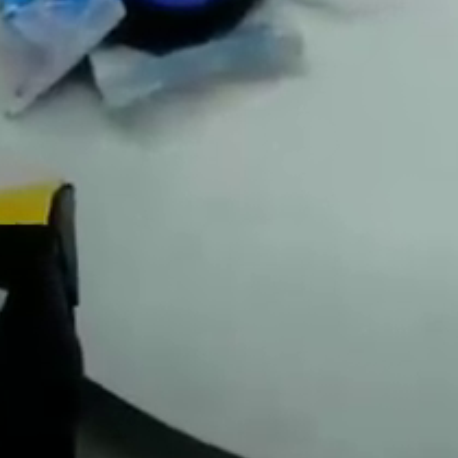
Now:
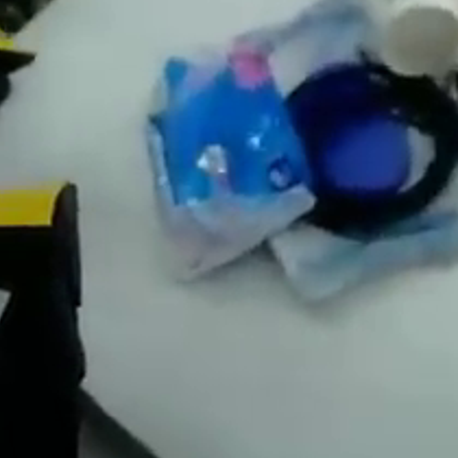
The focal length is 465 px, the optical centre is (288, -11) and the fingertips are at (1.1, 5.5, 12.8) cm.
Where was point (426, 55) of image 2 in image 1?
out of view
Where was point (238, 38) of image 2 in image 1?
out of view
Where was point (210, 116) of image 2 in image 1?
out of view
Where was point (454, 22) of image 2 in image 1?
out of view
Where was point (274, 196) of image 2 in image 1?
[87, 3]
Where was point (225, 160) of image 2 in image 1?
out of view
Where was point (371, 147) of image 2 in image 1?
out of view
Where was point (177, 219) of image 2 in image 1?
[4, 37]
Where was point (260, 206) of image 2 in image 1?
[75, 9]
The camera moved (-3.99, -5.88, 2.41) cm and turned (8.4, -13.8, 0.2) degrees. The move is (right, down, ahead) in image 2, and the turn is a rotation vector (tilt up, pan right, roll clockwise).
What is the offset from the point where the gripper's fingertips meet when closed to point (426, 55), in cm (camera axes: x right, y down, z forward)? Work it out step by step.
In image 1: out of view, so can't triangulate
Estimated depth ≈ 26.6 cm
Right of the camera ≈ 8.2 cm
Down from the camera ≈ 3.9 cm
Offset = (right, down, depth) - fingertips = (8.2, 3.9, 26.6) - (1.1, 5.5, 12.8) = (7.1, -1.6, 13.8) cm
If I closed now, would that point be between the fingertips? no
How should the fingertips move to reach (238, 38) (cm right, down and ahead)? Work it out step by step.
In image 1: out of view, so can't triangulate
Estimated depth ≈ 35.5 cm
Right of the camera = (x - centre x) * depth / focal length = (238 - 288) * 35.5 / 465 = -3.8 cm
Down from the camera = (y - centre y) * depth / focal length = (38 - (-11)) * 35.5 / 465 = 3.7 cm
Offset = (right, down, depth) - fingertips = (-3.8, 3.7, 35.5) - (1.1, 5.5, 12.8) = (-4.9, -1.8, 22.7) cm
If I closed now, would that point be between the fingertips? no
